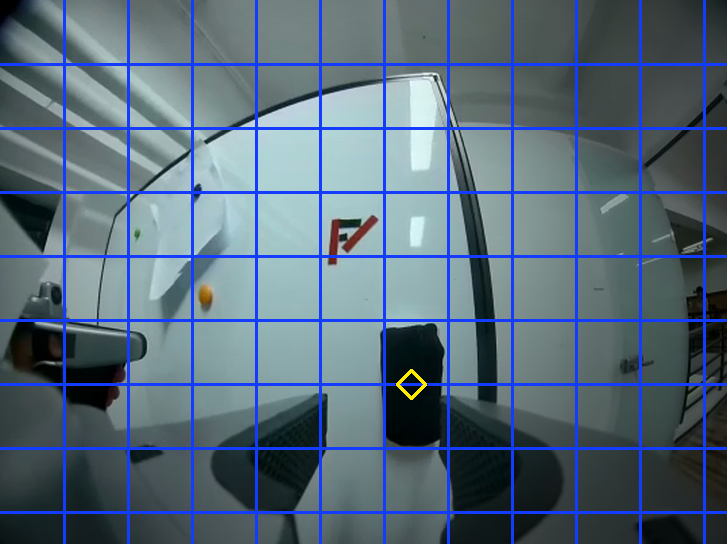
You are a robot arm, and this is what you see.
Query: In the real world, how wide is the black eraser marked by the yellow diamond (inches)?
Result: 2.3
